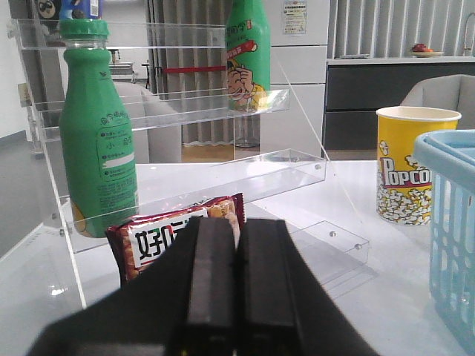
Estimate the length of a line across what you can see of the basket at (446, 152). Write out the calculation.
Actual span ≈ 19.9 cm
Edges: (444, 130), (444, 320)
Apparent span = 320 - 130 = 190 px
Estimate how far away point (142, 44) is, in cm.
48.5
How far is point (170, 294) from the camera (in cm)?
7.4
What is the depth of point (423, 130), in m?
0.530
